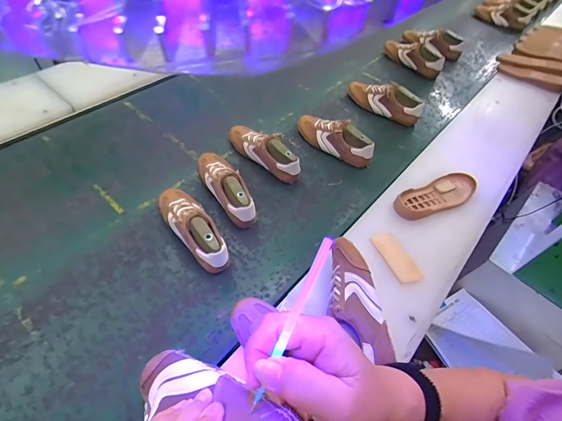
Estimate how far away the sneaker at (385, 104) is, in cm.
115.0
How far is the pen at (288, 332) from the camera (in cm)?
20.9
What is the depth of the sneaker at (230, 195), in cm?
83.7
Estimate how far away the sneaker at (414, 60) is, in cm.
139.8
